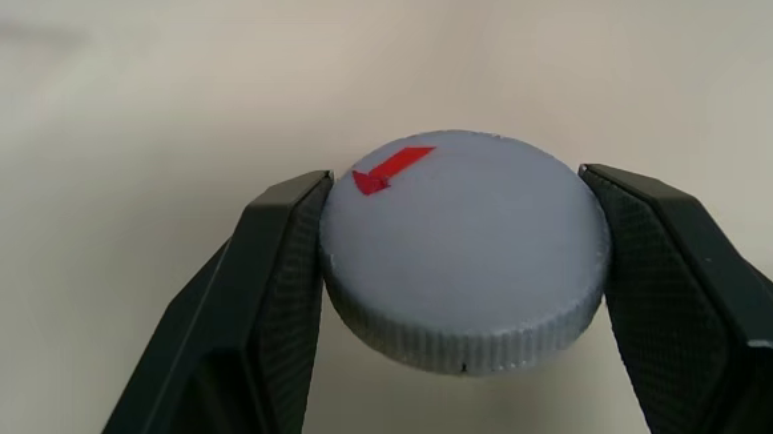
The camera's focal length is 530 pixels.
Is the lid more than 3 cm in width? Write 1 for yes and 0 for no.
1
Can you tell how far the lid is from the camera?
7.8 cm.
